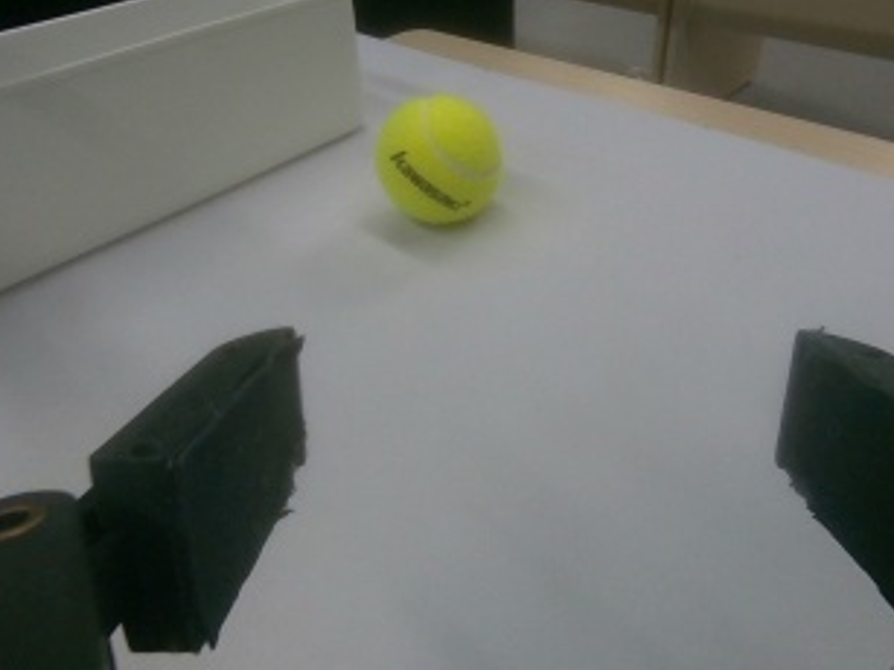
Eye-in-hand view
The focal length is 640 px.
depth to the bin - 12.8 inches
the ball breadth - 2.5 inches
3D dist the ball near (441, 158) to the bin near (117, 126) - 6.7 inches
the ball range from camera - 12.2 inches
